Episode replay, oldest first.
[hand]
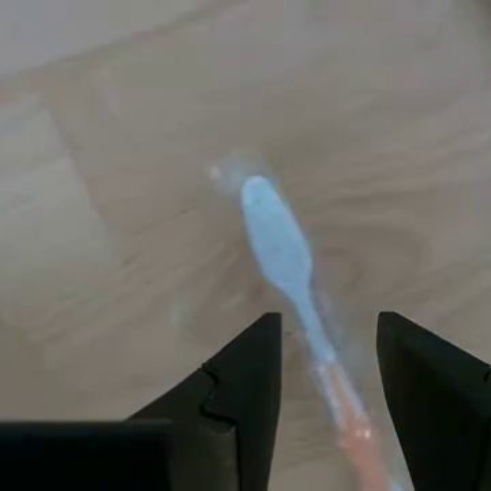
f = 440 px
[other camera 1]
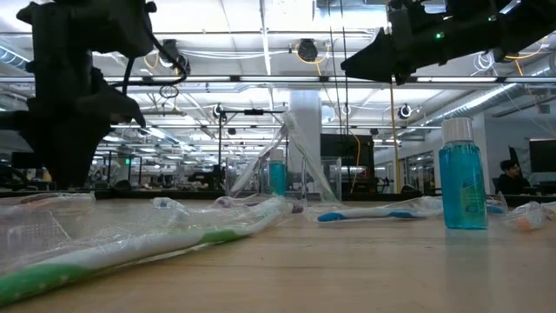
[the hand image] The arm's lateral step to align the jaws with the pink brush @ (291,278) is 9 mm to the left.
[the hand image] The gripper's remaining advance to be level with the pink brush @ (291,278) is 30 mm.
